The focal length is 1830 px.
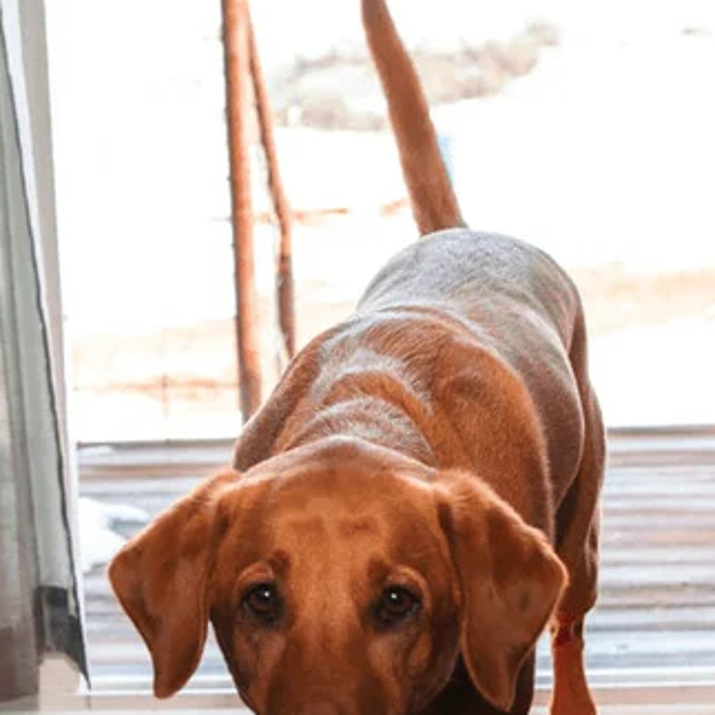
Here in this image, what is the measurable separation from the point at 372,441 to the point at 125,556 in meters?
0.25

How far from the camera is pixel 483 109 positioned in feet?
17.3

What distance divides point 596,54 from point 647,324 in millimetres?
780

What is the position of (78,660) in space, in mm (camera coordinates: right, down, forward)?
(-418, 455, 2735)

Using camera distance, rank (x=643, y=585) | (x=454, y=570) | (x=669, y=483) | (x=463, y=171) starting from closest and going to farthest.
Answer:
(x=454, y=570)
(x=643, y=585)
(x=669, y=483)
(x=463, y=171)

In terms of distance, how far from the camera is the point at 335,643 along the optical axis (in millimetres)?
1467

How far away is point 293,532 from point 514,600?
0.20m

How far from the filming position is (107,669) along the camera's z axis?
312 cm

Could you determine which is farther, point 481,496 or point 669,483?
point 669,483

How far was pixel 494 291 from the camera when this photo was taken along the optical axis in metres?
2.16

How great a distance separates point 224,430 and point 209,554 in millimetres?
3646

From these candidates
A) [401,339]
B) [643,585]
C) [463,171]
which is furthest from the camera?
[463,171]

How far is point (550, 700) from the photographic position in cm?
268

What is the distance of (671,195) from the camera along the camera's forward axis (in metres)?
5.27

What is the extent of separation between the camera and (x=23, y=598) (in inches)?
105

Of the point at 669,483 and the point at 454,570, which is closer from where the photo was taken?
the point at 454,570

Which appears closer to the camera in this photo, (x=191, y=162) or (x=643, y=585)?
(x=643, y=585)

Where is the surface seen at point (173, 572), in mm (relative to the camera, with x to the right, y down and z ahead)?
(-160, 187, 1594)

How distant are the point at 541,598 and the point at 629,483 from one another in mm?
3018

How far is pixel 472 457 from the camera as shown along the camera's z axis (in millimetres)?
1790

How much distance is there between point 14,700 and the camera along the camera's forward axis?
2763mm

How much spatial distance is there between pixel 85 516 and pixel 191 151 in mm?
1308

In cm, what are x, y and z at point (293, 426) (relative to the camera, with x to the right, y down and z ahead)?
(-6, 7, 179)
